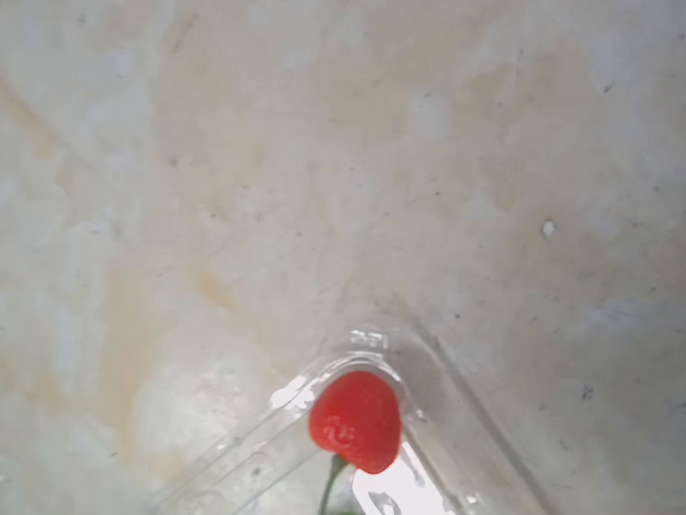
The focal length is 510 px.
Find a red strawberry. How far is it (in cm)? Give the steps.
Location: (355, 426)
Edge pixels: (321, 396), (399, 440)
Size in pixels = √((399 − 321)² + (440 − 396)²) = 90 px
Actual size ≈ 2.4 cm
Depth = focal length × actual size / size in pixels = 510 × 2.4 / 90 = 13.6 cm
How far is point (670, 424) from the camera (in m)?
0.142
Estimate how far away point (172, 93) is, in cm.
16.9
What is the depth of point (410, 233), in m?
0.155
